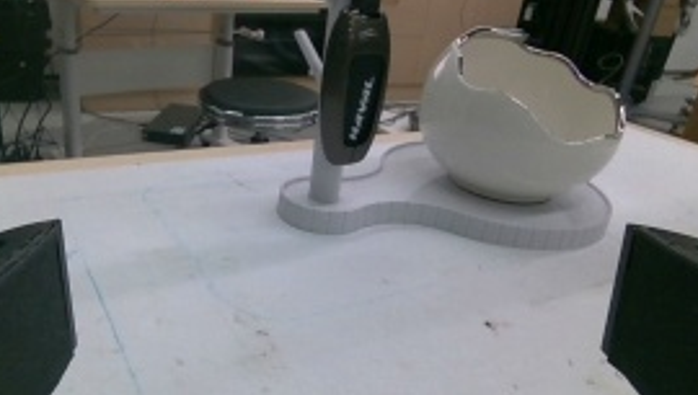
Operator: Estimate depth: the bowl at (523, 120). [inches]
Robot: The bowl at (523, 120) has a depth from the camera of 14.0 in.
Operator: At what distance from the camera does the surface at (575, 300) appear (inches)?
Robot: The estimated depth of the surface at (575, 300) from the camera is 12.8 in.
Operator: camera to the surface at (140, 83) distance pls
[inches]
Robot: By my estimate, the surface at (140, 83) is 84.7 in from the camera.
